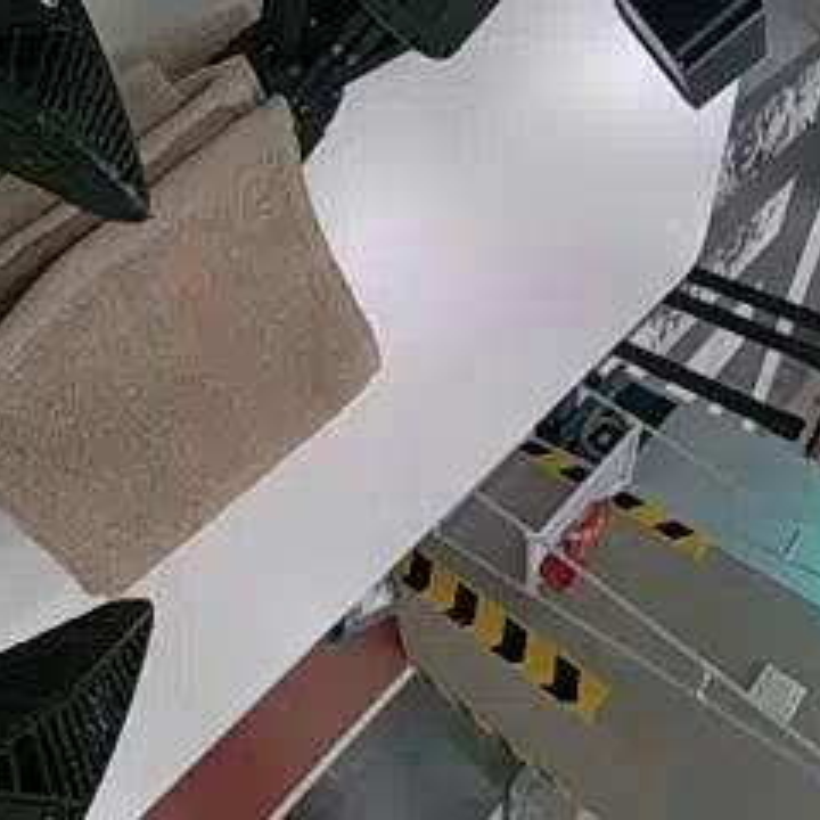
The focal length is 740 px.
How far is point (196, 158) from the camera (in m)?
0.301
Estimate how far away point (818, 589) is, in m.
2.268
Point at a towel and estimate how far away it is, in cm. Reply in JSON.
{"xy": [111, 363], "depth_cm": 31.4}
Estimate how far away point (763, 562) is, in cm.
233.7
